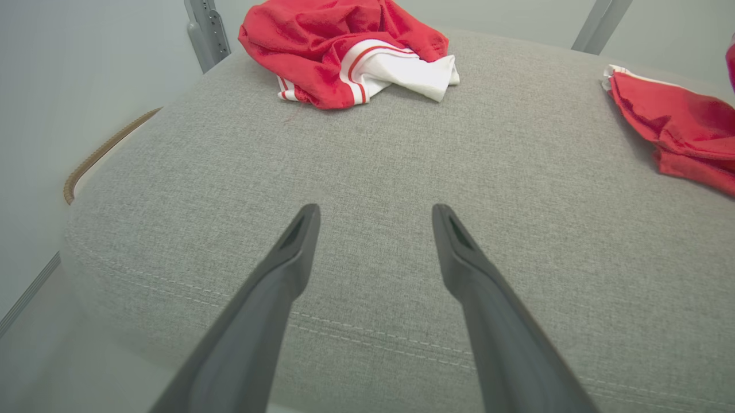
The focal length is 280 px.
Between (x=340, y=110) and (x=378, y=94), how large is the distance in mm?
45

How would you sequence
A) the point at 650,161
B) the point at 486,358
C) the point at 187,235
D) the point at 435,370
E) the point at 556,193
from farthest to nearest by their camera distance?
the point at 650,161 → the point at 556,193 → the point at 187,235 → the point at 435,370 → the point at 486,358

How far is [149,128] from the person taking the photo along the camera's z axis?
0.846ft

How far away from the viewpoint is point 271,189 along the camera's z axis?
20.5cm

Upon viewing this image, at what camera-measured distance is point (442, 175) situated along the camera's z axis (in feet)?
0.708

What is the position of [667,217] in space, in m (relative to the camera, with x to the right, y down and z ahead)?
(0.226, 0.015, 0.201)

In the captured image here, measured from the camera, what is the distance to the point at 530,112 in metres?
0.267

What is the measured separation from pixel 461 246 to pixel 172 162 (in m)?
0.231

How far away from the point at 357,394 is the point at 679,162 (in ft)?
1.017

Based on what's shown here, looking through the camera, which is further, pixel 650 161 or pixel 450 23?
pixel 450 23

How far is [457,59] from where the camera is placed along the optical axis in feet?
1.092

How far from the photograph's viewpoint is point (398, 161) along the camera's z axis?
0.730 ft

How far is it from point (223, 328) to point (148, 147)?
24.4 centimetres

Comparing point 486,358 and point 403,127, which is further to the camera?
point 403,127

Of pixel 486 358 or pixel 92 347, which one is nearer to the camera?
pixel 486 358

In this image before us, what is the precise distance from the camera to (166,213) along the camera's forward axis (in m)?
0.195

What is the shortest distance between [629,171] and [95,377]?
73.7 centimetres

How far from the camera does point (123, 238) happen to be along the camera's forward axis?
0.189 m

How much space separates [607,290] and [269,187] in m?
0.237

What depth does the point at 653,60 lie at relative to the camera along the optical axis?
0.647 meters

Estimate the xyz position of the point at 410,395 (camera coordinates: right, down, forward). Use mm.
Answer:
(27, 125, 174)

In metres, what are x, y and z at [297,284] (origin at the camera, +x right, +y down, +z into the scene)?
(-0.020, 0.025, 0.081)

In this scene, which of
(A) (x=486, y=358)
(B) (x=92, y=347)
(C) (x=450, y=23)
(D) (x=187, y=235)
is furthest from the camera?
(C) (x=450, y=23)
